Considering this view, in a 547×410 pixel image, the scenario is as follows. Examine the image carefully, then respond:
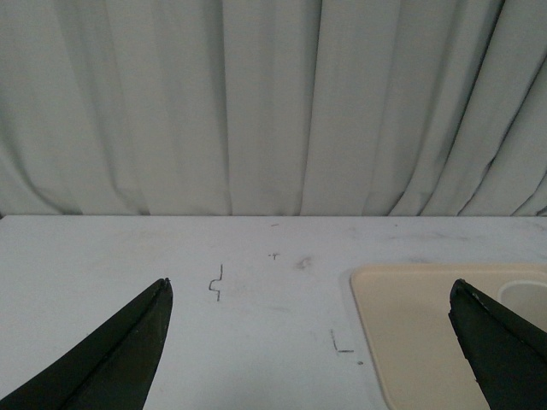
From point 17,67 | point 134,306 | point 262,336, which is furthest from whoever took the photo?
point 17,67

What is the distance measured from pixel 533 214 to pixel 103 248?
2.477 ft

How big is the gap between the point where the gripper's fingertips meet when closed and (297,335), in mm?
316

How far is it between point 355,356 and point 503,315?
12.53 inches

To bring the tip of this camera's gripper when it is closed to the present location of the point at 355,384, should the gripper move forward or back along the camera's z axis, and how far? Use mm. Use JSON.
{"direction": "forward", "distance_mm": 240}

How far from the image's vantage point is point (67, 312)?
416 mm

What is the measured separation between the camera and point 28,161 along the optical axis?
0.529 meters

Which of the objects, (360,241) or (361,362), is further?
(360,241)

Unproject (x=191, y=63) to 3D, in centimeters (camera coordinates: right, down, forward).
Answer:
(-10.4, -18.8, 43.6)

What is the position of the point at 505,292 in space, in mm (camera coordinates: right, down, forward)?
(229, 82, 333)

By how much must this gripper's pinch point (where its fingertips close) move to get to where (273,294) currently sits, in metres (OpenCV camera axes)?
(-0.009, 0.089, 0.345)

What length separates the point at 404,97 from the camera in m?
0.474

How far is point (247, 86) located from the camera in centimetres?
44.5

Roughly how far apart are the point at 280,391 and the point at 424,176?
0.397 metres

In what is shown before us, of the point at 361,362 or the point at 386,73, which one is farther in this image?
the point at 386,73

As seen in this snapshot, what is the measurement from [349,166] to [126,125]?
337mm

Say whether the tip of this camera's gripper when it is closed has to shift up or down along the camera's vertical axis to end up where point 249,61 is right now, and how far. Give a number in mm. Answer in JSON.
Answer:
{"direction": "up", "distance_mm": 208}

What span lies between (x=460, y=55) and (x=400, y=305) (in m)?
0.330

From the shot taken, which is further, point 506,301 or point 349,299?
point 349,299

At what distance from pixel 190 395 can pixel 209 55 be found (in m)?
0.392

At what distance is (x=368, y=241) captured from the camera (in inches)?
21.72

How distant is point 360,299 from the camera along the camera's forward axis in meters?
0.440

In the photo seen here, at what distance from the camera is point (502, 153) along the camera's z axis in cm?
53.1

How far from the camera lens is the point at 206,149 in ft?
1.669

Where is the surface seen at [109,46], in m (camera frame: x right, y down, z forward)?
(-0.206, -0.206, 0.427)

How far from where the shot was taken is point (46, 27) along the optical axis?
407 mm

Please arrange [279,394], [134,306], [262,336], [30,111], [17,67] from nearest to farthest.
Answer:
[134,306] → [279,394] → [262,336] → [17,67] → [30,111]
